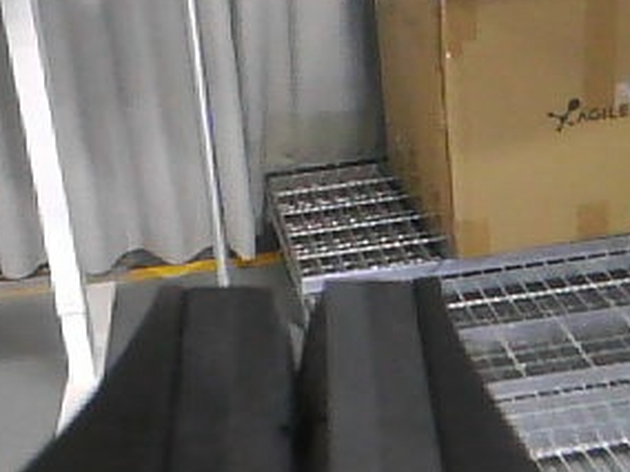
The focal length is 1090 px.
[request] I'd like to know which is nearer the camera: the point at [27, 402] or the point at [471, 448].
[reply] point at [471, 448]
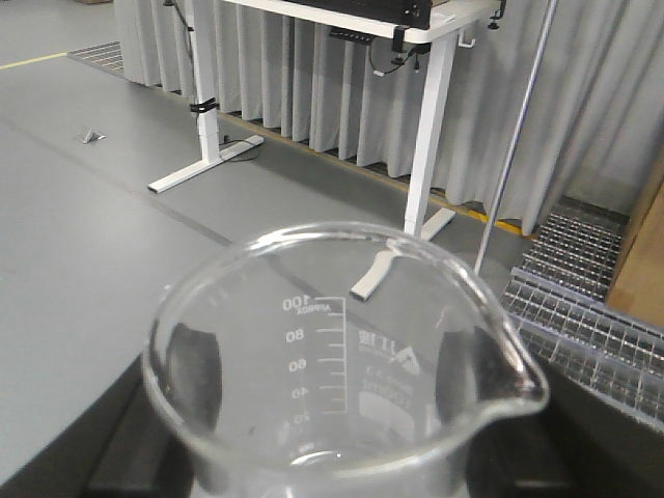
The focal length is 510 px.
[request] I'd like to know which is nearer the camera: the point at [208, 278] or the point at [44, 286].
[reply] point at [208, 278]
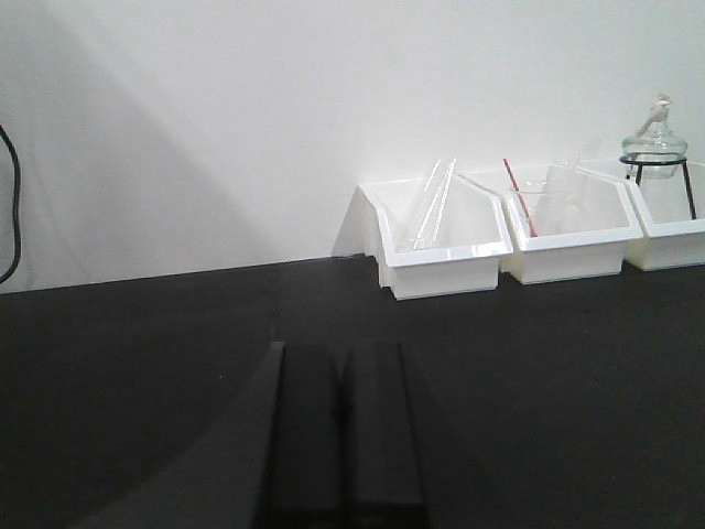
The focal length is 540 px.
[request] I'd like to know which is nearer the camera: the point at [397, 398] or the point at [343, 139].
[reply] point at [397, 398]
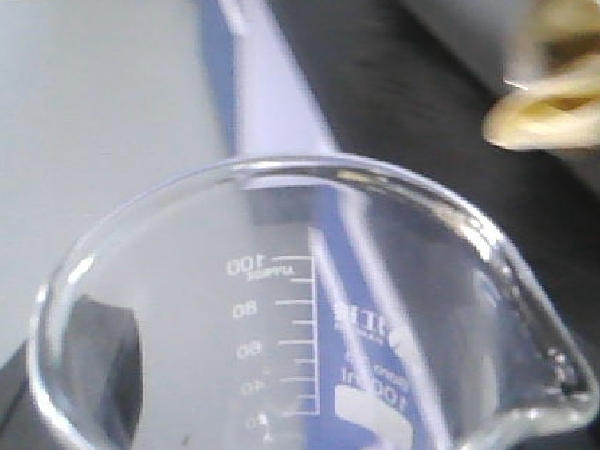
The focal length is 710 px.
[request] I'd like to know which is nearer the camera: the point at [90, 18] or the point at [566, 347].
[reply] point at [566, 347]
